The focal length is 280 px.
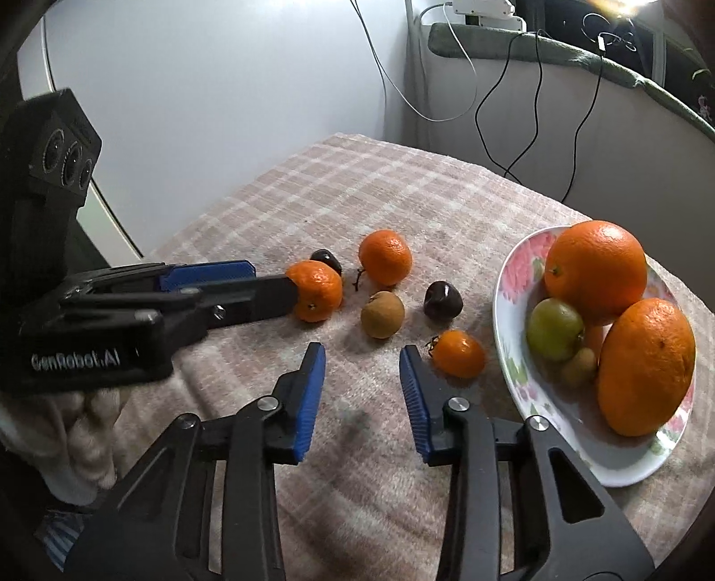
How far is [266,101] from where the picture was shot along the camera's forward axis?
30.9cm

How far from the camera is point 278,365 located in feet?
0.516

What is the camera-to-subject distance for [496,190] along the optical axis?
252 millimetres

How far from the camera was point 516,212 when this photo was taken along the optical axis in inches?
8.94

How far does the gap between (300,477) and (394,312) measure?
4.11 inches

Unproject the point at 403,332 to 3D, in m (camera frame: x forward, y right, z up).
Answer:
(0.165, 0.027, -0.031)

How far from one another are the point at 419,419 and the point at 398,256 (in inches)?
4.39

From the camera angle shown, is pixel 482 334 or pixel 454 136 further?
pixel 454 136

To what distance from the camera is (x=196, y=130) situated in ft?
0.856

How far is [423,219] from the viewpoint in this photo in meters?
0.231

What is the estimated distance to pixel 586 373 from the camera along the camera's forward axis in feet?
0.324

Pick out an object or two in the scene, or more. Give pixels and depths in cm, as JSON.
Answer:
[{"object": "flowered plate", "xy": [513, 286], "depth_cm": 14.2}, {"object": "small orange fruit", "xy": [457, 352], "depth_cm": 13.1}, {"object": "brown kiwi-like fruit", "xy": [382, 313], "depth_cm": 15.2}, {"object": "green fruit", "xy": [554, 328], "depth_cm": 11.0}]

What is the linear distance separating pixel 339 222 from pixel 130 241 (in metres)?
0.275

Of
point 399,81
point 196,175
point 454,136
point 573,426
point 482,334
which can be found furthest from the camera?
point 454,136

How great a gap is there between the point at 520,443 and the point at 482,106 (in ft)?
1.856

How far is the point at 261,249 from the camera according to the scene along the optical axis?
23.0 cm

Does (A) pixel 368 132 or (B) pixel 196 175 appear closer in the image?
(B) pixel 196 175

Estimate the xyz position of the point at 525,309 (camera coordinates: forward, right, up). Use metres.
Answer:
(0.140, 0.097, -0.015)
